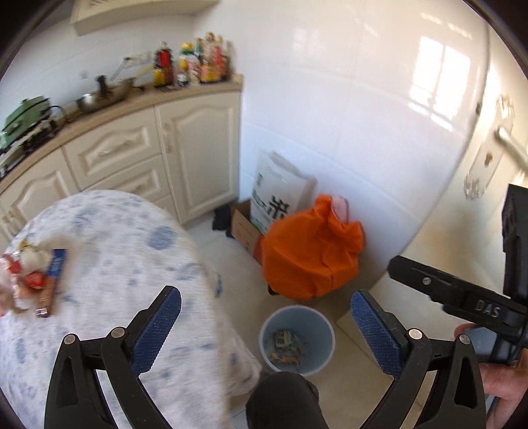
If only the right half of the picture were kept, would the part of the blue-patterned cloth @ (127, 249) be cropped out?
yes
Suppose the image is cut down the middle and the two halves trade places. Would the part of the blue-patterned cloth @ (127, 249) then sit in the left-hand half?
no
